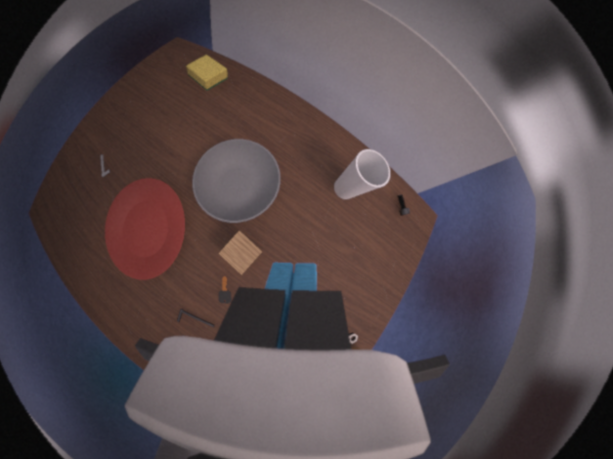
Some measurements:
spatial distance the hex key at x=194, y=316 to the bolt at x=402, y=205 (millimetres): 486
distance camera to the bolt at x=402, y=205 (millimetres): 438
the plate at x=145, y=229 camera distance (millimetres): 307
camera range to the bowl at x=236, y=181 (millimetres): 363
